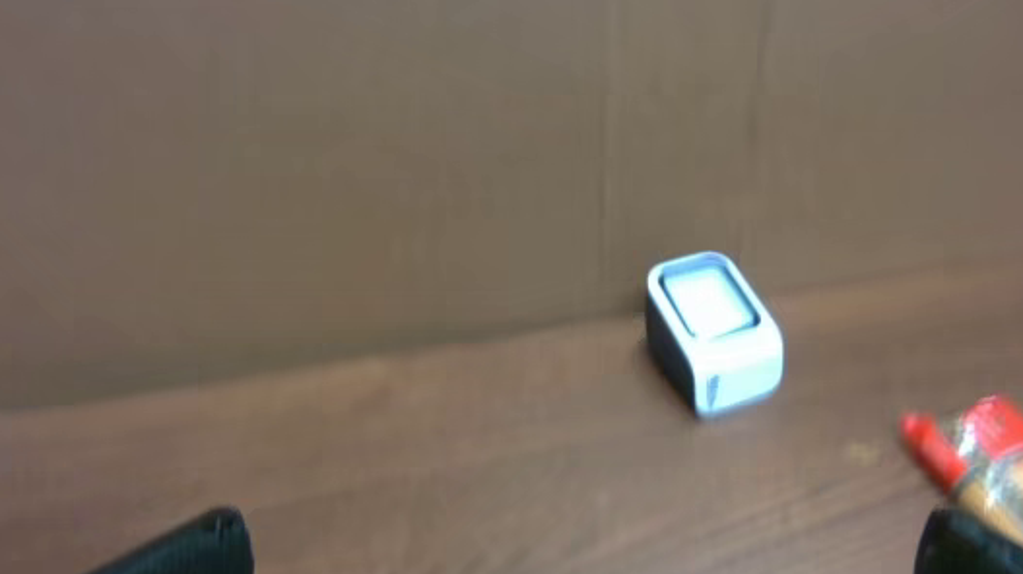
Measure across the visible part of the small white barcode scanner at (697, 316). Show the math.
Real size: about 14.8 cm
Endpoints: (661, 264), (757, 401)
Size in pixels = sqrt((757 - 661)^2 + (401 - 264)^2) = 167 px
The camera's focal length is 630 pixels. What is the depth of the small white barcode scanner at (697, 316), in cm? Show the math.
Distance = focal length * real size / size in pixels = 630 * 14.8 / 167 = 55.8 cm
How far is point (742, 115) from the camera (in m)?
0.578
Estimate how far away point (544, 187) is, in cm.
58.4
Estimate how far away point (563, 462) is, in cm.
51.3
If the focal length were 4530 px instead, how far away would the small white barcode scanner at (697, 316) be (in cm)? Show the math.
Distance = focal length * real size / size in pixels = 4530 * 14.8 / 167 = 401.5 cm
